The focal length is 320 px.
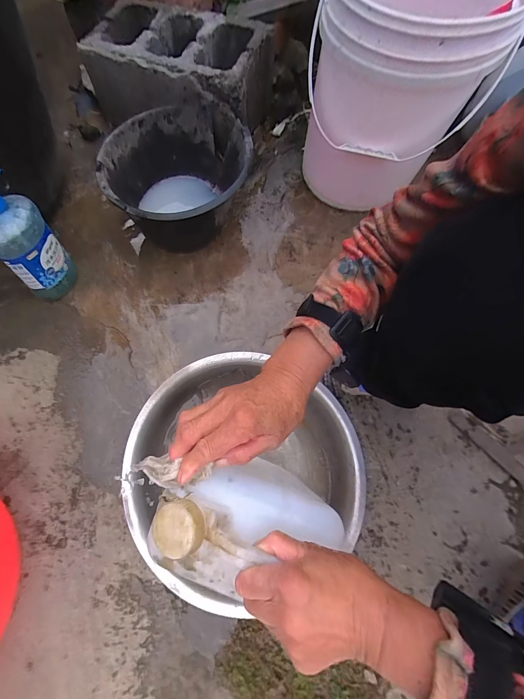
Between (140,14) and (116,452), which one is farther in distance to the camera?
(140,14)

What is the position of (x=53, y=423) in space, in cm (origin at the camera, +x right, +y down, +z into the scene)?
(-39.4, 13.7, 56.2)

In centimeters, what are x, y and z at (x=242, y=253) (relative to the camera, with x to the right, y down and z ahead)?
(-5.2, -22.3, 73.3)

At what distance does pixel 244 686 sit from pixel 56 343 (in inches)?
25.46

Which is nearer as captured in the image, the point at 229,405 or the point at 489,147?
the point at 489,147

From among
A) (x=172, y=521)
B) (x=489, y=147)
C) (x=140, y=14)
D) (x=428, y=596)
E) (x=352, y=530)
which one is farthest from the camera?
(x=140, y=14)

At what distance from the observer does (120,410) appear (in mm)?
594

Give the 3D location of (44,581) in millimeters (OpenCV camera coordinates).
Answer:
(-347, 364, 481)

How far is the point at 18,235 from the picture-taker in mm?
497

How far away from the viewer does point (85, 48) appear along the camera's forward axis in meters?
0.62

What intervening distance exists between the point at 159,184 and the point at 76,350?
1.461ft

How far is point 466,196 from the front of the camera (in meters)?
0.24

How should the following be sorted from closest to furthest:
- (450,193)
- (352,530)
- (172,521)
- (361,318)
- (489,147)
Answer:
1. (489,147)
2. (450,193)
3. (172,521)
4. (361,318)
5. (352,530)

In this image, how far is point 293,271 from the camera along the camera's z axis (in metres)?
0.73

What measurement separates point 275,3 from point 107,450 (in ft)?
3.41

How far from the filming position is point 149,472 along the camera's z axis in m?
0.34

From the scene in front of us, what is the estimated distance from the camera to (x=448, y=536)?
57.1 cm

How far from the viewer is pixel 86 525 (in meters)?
0.52

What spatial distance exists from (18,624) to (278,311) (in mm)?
680

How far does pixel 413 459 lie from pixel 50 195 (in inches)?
36.12

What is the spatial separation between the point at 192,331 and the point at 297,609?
506 millimetres

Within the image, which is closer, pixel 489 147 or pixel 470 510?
pixel 489 147

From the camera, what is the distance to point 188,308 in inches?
26.76
